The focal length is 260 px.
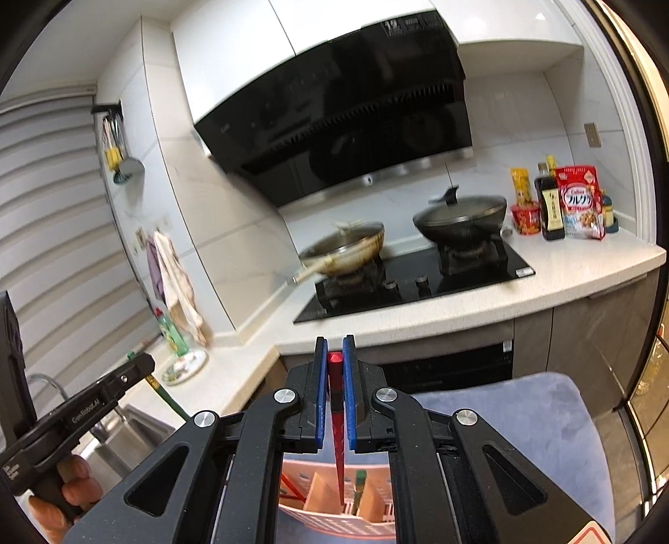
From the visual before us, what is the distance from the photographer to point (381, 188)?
1.051m

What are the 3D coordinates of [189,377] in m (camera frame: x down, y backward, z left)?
(0.319, -0.721, 0.487)

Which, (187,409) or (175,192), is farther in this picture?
(175,192)

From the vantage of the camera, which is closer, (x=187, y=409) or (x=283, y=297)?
(x=187, y=409)

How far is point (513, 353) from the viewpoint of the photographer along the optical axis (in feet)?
1.857

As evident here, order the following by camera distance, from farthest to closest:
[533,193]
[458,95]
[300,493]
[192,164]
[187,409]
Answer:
[533,193]
[192,164]
[458,95]
[187,409]
[300,493]

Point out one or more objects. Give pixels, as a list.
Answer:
- holder (326,514)
- green stick (359,492)
- red chopstick (338,451)

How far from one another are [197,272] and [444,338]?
0.761 m

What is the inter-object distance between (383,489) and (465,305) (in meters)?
0.474

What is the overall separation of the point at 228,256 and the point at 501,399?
887 mm

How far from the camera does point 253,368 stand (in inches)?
26.36

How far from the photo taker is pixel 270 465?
0.168 feet

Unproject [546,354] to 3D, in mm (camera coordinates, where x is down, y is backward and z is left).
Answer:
(206, -531, -596)

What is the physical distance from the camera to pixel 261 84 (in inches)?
24.06

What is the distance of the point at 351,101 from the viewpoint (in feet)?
2.134

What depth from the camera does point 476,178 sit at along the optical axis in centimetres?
91.0

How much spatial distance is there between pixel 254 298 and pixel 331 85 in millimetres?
778

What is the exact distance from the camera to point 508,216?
2.988 ft
